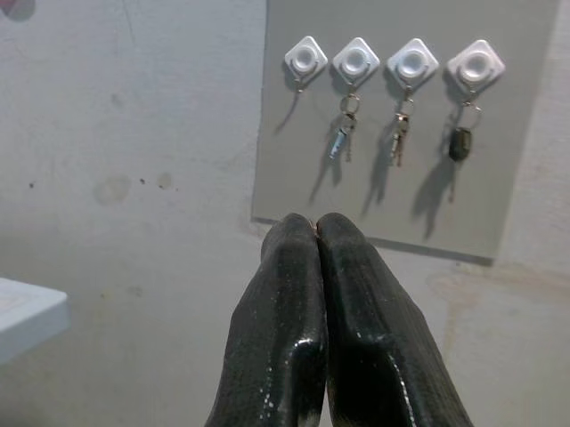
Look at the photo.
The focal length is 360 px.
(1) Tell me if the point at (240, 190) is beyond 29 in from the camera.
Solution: no
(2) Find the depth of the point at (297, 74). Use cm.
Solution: 43.2
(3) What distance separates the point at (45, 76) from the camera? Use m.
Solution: 0.573
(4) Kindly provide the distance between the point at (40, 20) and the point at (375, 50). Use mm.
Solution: 515
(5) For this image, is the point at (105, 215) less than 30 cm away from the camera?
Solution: no
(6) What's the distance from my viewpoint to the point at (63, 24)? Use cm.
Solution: 54.3
